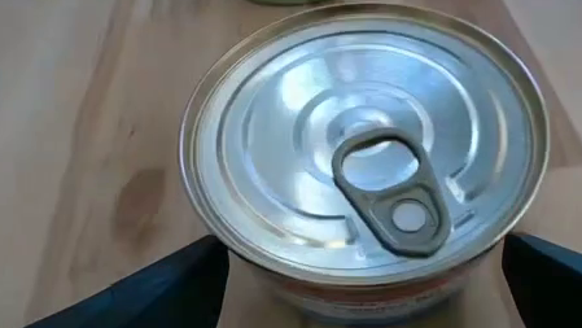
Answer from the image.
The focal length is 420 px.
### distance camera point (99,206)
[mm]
153 mm

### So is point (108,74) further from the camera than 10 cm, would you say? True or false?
true

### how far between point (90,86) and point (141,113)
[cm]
3.4 cm

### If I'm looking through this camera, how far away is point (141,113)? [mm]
177 mm

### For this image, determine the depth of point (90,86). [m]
0.192 m

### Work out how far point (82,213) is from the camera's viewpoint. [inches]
6.0 in

